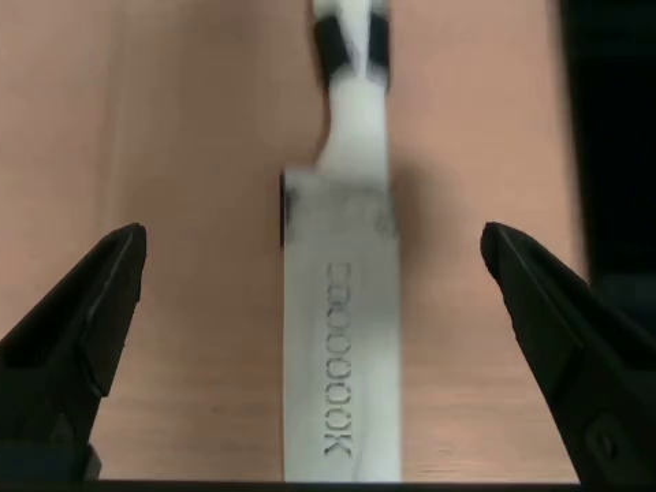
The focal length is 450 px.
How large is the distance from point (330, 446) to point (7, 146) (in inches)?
7.74

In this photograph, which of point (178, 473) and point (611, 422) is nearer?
point (611, 422)

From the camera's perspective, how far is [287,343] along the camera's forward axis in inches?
7.24

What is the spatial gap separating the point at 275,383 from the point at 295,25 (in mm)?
177

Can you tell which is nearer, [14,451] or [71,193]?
[14,451]

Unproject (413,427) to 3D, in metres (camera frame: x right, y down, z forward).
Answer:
(0.034, 0.074, 0.184)

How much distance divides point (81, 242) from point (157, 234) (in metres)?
0.034

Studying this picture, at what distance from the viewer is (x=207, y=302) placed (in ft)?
0.618

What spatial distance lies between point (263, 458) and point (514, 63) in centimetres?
22.2

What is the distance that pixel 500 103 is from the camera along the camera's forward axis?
8.95 inches

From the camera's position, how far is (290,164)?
8.21 inches

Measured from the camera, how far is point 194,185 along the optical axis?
0.659 feet

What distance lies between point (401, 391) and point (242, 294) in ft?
0.254

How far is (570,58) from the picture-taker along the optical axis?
0.778 ft

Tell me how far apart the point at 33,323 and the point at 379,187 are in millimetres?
145

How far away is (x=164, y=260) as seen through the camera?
19.1 cm

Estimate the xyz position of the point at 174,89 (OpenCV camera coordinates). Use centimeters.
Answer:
(-7.6, -7.7, 21.2)

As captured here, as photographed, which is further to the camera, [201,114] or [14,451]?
[201,114]

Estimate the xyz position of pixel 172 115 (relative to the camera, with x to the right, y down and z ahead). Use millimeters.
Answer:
(-75, -63, 208)

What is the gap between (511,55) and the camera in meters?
0.235

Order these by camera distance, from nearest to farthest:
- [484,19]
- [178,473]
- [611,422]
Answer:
[611,422], [178,473], [484,19]

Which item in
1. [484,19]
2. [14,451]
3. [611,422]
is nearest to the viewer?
[14,451]

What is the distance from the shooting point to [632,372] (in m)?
0.081
